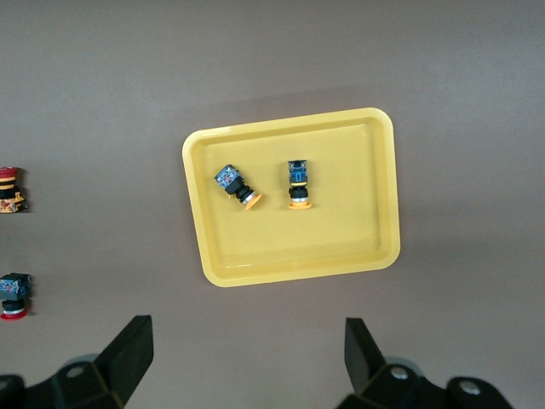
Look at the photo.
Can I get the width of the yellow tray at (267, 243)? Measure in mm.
331
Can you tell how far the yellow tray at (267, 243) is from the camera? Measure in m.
0.574
